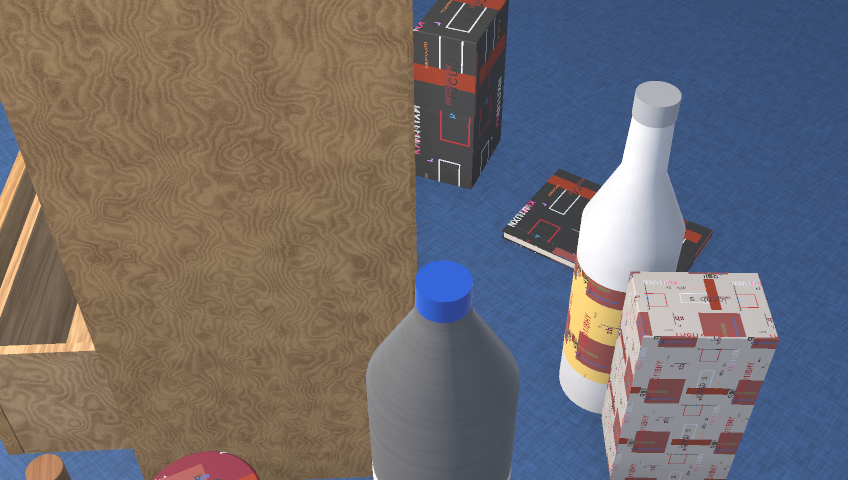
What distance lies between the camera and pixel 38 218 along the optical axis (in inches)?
31.14

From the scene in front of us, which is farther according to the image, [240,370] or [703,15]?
[703,15]

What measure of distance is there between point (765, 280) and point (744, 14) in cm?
50.7

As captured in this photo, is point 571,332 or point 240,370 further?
point 571,332

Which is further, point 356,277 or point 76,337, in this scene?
point 76,337

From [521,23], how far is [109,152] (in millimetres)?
834

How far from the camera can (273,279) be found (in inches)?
23.83

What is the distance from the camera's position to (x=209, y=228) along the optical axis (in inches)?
22.55

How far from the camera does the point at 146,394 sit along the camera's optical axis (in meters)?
0.679

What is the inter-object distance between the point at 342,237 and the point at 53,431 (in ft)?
1.075

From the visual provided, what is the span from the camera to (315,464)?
2.460 ft

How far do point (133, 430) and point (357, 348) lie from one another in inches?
7.47

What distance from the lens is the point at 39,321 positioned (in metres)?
0.784

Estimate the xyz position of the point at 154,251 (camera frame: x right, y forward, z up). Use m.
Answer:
(-0.165, 0.583, -0.007)

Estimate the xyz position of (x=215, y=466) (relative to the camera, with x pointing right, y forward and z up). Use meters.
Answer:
(-0.141, 0.643, -0.153)

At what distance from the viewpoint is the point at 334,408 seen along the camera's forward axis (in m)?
0.701

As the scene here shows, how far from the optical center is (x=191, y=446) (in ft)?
2.378

